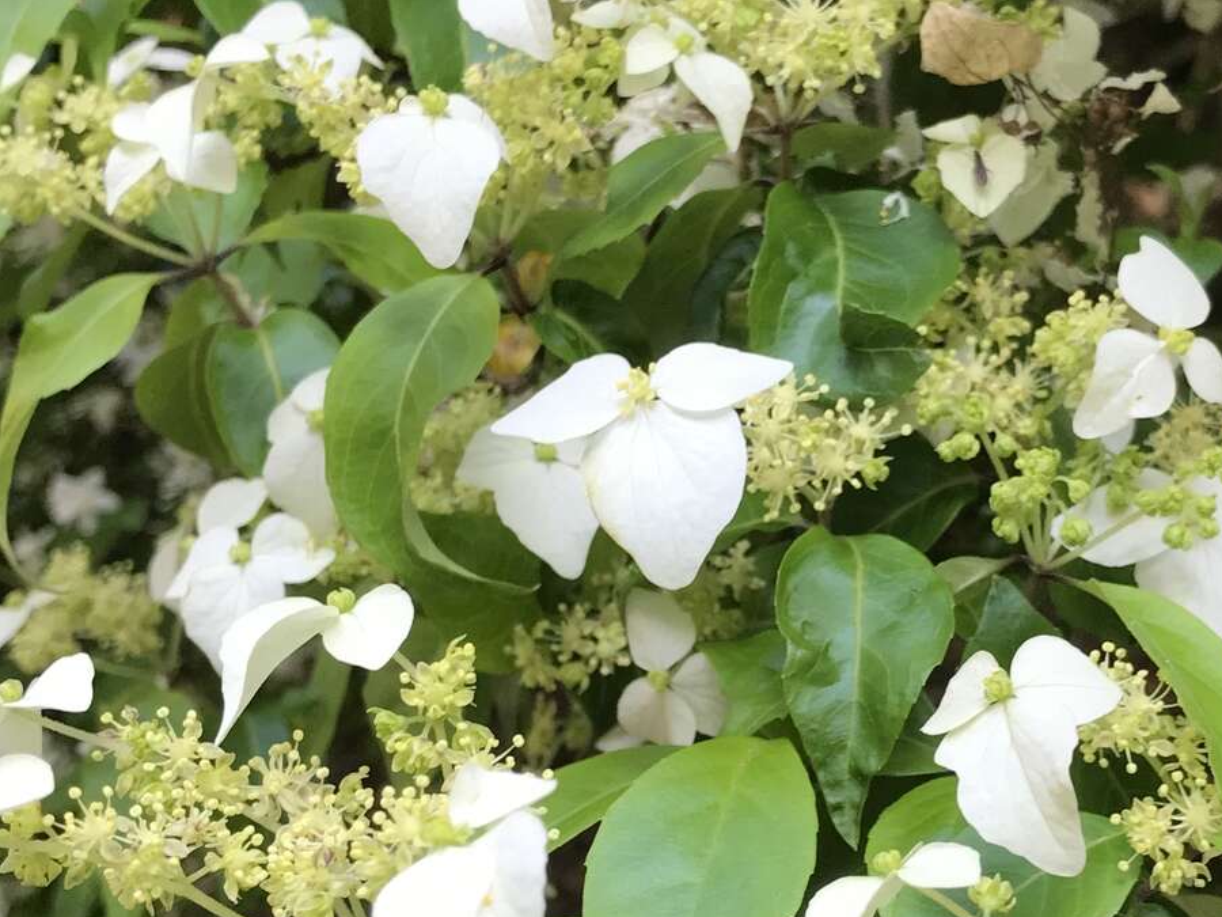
Query: distance camera the white sterile floret at pixel <656, 447>
Reply in plain English.
Result: Seen from the camera, the white sterile floret at pixel <656, 447> lies at a depth of 286 mm.
Query: Checking: how far is the spot at <253, 367> from my camera right now? Reply in plain English.
Result: Seen from the camera, the spot at <253, 367> lies at a depth of 380 mm.
Query: The spot at <232, 569> or the spot at <820, 579>: which one is farther away from the camera? Reply in plain English.
Result: Between the spot at <232, 569> and the spot at <820, 579>, the object deeper in the scene is the spot at <232, 569>.
